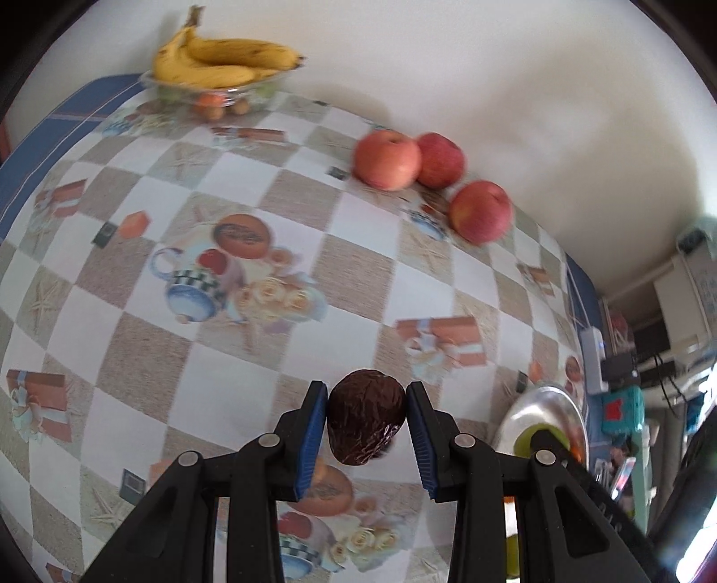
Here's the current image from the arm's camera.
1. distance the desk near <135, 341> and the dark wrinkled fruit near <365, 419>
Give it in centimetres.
It's about 17.0cm.
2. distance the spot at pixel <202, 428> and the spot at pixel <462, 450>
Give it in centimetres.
It's about 16.0cm.
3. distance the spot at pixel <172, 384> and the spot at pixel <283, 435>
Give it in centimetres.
It's about 12.4cm.
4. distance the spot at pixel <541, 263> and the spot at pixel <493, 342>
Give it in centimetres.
It's about 23.4cm.
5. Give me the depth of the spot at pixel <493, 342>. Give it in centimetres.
26.5cm, roughly.
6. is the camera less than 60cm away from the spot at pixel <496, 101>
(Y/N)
Y.
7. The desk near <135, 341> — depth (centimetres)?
Maybe 14.6cm.
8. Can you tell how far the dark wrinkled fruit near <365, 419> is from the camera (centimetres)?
That's 10.4cm.
